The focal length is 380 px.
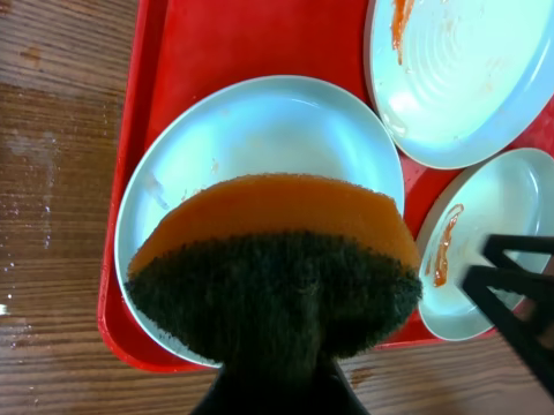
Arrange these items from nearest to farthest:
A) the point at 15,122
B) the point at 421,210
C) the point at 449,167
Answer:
the point at 15,122 < the point at 449,167 < the point at 421,210

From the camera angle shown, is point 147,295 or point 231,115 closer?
point 147,295

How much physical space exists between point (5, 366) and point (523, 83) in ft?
1.26

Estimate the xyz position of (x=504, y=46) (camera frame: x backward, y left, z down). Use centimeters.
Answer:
(-26.4, -16.4, -11.6)

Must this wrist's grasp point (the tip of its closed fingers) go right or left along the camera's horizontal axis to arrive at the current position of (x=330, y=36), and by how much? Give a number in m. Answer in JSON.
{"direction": "right", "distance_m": 0.030}

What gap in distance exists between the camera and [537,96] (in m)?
0.27

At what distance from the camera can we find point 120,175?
7.36 inches

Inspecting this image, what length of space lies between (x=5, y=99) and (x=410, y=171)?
245 millimetres

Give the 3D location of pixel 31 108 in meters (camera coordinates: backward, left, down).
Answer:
(-0.169, 0.110, -0.044)

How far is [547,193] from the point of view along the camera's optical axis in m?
0.34

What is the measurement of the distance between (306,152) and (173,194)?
0.08 metres

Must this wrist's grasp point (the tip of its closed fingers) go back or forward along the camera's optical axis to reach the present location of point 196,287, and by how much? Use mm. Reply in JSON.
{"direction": "back", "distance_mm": 31}

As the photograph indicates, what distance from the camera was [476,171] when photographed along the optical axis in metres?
0.29

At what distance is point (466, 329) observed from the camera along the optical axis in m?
0.36

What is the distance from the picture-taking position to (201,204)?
2.83 inches

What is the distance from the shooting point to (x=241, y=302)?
63mm

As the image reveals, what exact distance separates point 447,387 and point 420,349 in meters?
0.10

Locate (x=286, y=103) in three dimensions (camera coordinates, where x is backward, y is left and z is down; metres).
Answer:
(-0.213, -0.006, -0.059)

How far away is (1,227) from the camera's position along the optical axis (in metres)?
0.18

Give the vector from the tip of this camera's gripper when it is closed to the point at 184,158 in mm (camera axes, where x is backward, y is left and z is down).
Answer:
(-101, 49, -60)

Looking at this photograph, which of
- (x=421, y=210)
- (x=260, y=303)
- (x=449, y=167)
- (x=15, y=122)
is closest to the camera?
(x=260, y=303)

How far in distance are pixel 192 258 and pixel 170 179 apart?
0.467 feet

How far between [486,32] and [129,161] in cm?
24.8

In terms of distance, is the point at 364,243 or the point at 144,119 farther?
the point at 144,119

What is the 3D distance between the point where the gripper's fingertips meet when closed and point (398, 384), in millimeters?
330

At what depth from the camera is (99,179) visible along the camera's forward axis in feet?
0.63

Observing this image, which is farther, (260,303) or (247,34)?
(247,34)
